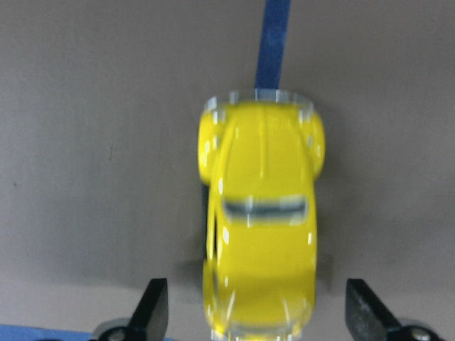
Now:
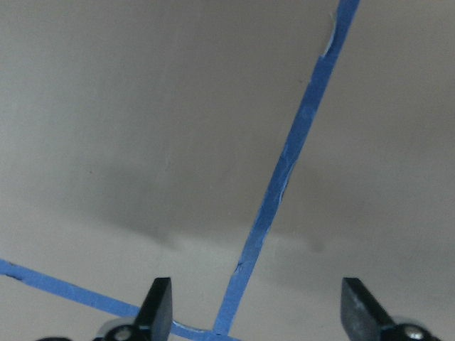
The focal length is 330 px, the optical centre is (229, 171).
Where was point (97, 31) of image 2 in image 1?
out of view
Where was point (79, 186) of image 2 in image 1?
[6, 206]
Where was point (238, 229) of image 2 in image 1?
hidden
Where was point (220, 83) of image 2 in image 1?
[149, 24]
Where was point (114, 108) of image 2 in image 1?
[18, 93]
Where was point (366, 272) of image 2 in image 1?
[396, 225]
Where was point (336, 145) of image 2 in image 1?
[323, 71]
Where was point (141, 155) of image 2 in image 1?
[73, 146]
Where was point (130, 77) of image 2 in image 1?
[27, 45]
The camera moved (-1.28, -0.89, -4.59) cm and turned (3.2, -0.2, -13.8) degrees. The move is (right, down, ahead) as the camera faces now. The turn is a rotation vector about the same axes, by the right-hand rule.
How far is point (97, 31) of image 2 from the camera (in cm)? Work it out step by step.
In image 1: out of view, so can't triangulate
Estimated depth ~ 17.7 cm
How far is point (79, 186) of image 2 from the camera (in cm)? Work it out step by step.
In image 1: (6, 206)
Lens distortion: small
Without the rotation = (6, 206) rotated by (-3.2, 0.2, 13.8) degrees = (3, 170)
Disparity in x = 3 - 79 = -76 px
Pixels from centre = 3 - 229 = -226 px
Depth = (focal length * move right - pixels from centre * move ahead) / disparity = (330 * (-1.28) - (-226) * (-4.59)) / (-76) = (-422.4 - 1037.34) / (-76) = -1459.74 / (-76) = 19.2 cm
